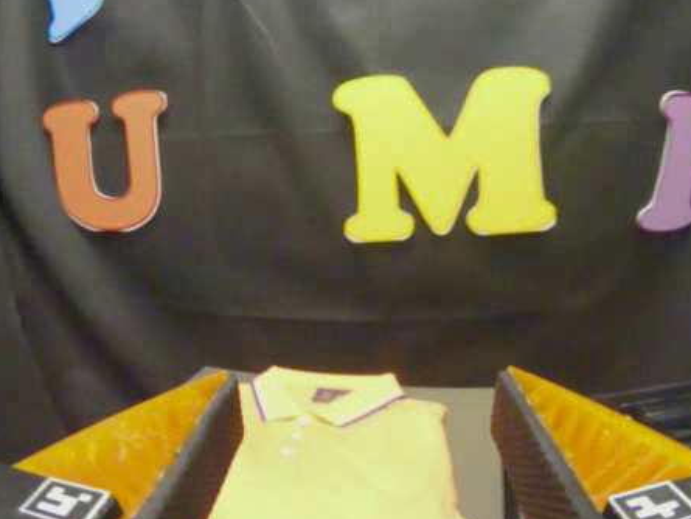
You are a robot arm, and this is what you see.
- the grey table at pixel (472,420) depth from viewpoint (cm): 51
- viewer distance to the folded yellow polo shirt at pixel (339,482) (cm): 37
- the point at (407,342) camera range (cm): 91
- the point at (444,448) range from camera (cm): 42
- est. distance the folded yellow polo shirt at pixel (339,482) to the grey table at pixel (472,420) (cm): 20
- the point at (638,137) depth estimate (cm): 73
- the point at (649,219) compared to the point at (0,257), nearer: point at (649,219)
- the point at (36,106) depth (cm): 89
